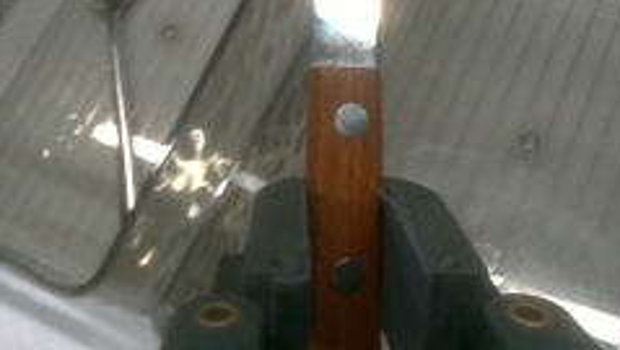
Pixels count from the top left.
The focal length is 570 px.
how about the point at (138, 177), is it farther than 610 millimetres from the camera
no
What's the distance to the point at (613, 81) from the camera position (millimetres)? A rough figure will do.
243 millimetres
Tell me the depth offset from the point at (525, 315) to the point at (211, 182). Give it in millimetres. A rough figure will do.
141 millimetres
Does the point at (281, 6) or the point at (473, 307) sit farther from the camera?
the point at (281, 6)
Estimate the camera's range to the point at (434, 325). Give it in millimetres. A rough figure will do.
69 millimetres
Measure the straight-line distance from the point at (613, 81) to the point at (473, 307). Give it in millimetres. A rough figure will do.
213 millimetres
